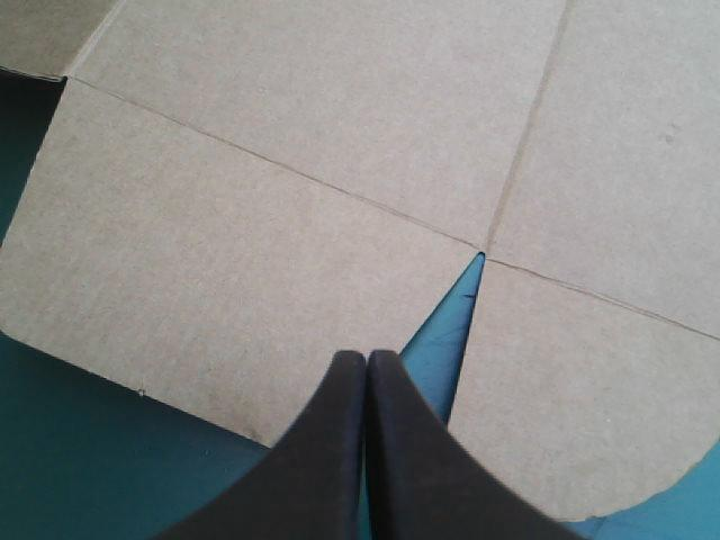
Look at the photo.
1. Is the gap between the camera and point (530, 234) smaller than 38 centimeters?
Yes.
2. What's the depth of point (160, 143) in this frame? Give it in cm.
22.6 centimeters.
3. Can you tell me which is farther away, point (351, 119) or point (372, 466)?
Point (351, 119).
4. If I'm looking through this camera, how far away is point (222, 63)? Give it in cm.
24.1 centimeters.
